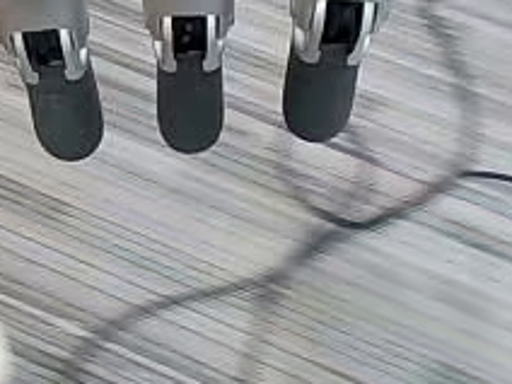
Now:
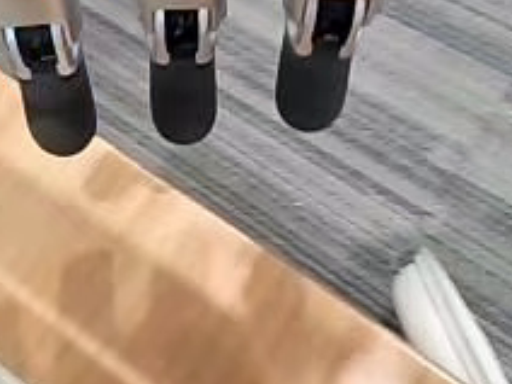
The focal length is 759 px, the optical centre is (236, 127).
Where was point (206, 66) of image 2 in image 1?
on the gripper
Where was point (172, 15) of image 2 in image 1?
on the gripper
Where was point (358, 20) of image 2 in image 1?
on the gripper
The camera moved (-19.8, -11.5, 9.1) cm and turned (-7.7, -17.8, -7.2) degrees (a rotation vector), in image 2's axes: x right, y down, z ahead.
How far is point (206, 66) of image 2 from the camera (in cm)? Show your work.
Match in image 1: it moves with the camera, so can't triangulate
Depth: about 14.8 cm
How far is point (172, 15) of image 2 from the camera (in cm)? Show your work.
Match in image 1: it moves with the camera, so can't triangulate
Depth: about 13.5 cm
